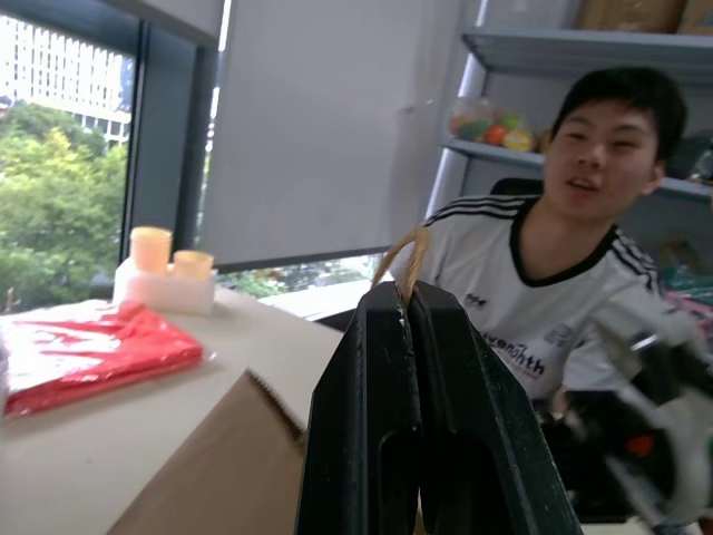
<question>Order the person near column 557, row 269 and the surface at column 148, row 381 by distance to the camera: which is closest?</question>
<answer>the surface at column 148, row 381</answer>
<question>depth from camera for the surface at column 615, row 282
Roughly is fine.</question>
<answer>720 mm</answer>
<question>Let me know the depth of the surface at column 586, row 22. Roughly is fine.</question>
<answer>1122 mm</answer>
